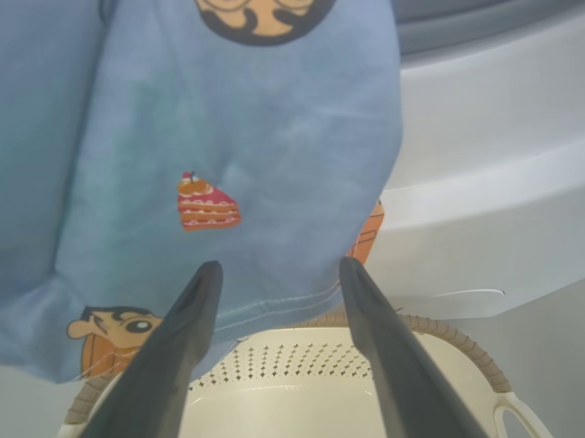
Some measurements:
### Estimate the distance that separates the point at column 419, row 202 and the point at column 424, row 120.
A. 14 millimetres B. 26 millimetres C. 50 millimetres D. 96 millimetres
C

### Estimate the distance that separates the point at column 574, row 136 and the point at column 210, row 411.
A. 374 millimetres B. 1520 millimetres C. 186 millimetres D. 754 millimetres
A

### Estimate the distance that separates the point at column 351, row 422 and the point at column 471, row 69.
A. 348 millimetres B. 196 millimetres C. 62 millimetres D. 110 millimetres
A

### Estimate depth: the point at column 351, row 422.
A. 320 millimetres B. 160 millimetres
A

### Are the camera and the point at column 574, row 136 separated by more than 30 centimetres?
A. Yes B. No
B

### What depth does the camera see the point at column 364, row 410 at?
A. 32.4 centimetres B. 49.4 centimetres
A

